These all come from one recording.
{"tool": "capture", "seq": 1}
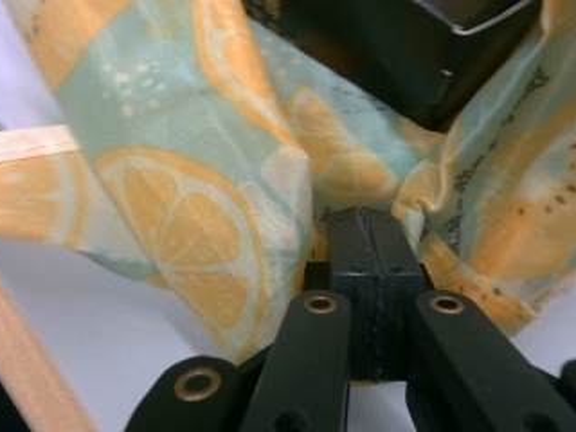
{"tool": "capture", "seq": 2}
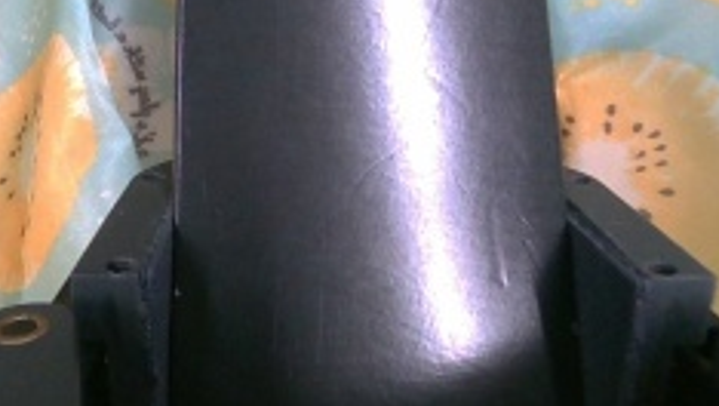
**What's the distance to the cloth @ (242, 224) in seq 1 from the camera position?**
From the lens, the cloth @ (242, 224) in seq 1 is about 0.089 meters away.

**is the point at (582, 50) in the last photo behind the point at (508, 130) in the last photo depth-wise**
yes

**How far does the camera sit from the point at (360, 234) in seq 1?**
Measured from the camera, the point at (360, 234) in seq 1 is 0.092 meters away.

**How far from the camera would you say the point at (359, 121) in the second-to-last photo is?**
The camera depth at the point at (359, 121) in the second-to-last photo is 0.103 meters.

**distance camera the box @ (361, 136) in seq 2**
The camera is separated from the box @ (361, 136) in seq 2 by 0.092 meters.

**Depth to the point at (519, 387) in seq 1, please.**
From where the picture was taken, the point at (519, 387) in seq 1 is about 0.048 meters away.

